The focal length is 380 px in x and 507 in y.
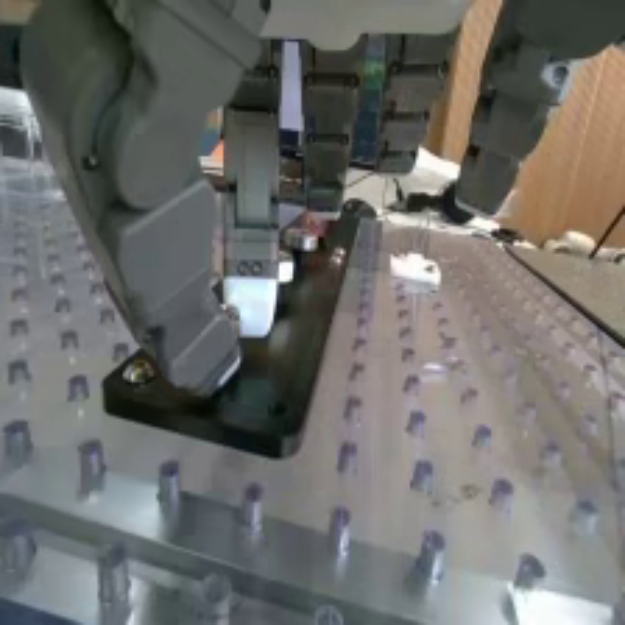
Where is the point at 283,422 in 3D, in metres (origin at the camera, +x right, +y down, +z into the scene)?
(-0.011, 0.027, 0.124)

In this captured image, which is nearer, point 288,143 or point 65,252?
point 65,252

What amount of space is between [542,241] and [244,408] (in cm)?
289.5

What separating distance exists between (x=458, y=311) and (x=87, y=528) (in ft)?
0.750

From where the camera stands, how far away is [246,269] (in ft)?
0.458

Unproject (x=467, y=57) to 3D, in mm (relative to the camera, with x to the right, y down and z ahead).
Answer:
(943, -1198, 2372)

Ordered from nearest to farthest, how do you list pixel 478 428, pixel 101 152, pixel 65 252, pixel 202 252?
pixel 101 152
pixel 202 252
pixel 478 428
pixel 65 252

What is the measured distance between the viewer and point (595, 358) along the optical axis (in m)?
0.221

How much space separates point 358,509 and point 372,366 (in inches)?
2.96

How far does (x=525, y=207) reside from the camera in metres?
2.520

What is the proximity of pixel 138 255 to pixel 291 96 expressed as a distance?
1194mm

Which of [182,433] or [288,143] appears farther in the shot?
[288,143]

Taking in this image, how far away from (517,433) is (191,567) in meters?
0.124

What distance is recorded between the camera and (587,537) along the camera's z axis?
0.362ft

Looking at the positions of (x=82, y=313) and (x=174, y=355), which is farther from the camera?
(x=82, y=313)

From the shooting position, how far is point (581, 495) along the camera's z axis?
0.124m

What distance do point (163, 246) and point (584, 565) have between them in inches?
4.82

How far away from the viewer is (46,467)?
10.7 cm

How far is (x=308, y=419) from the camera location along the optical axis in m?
0.134

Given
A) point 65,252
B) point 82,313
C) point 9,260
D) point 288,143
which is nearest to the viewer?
point 82,313

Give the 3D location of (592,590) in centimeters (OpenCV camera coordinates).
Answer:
(7.0, 5.3, 9.6)

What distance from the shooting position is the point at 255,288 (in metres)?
0.141

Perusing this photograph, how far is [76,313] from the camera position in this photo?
0.608 ft
